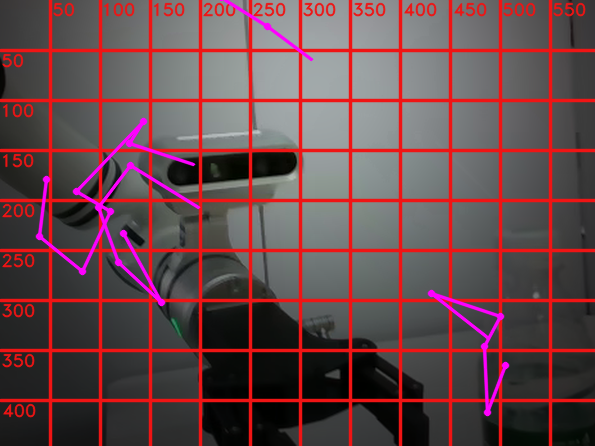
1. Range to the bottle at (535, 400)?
39.1 cm from the camera.
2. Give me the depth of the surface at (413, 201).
Looks like 92.9 cm.
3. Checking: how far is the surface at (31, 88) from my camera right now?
That's 79.7 cm.
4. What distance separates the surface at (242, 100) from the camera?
That's 85.8 cm.
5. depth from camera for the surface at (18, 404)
I'd say 82.5 cm.
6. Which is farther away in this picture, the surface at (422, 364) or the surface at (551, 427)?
It's the surface at (422, 364).
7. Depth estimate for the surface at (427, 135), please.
Somewhere near 92.4 cm.
